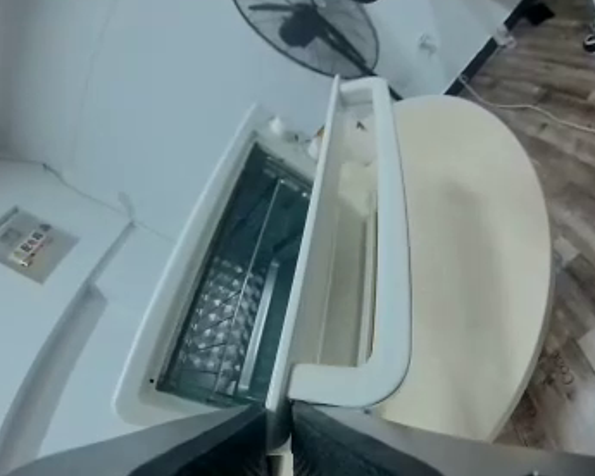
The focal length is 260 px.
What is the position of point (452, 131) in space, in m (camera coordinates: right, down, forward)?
(0.254, -0.177, 0.393)

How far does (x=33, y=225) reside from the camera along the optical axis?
1231 millimetres

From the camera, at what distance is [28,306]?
0.91 metres

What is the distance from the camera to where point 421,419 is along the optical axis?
23.3cm

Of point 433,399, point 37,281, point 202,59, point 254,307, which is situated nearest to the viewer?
point 433,399

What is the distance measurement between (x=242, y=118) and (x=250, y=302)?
1.42 m

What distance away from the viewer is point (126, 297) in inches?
55.09

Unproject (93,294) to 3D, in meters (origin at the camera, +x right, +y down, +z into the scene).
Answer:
(-1.264, 0.321, 1.315)

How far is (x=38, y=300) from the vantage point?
0.97 metres

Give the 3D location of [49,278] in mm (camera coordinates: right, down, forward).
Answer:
(-1409, 189, 1096)

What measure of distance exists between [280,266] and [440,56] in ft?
5.89

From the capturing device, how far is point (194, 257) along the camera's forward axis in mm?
222

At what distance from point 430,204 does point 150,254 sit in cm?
188.3

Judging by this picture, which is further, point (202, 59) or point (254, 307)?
point (202, 59)

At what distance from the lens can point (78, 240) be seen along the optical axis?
139.5 centimetres

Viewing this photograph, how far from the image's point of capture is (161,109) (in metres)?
1.49

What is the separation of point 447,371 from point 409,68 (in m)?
1.81

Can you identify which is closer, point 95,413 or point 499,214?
point 499,214

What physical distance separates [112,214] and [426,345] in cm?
217.8

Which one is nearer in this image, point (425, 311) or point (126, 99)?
point (425, 311)

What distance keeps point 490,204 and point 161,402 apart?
15.64 inches

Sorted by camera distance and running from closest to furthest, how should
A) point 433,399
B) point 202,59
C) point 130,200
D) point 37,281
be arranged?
1. point 433,399
2. point 37,281
3. point 202,59
4. point 130,200

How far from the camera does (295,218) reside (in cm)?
44.9
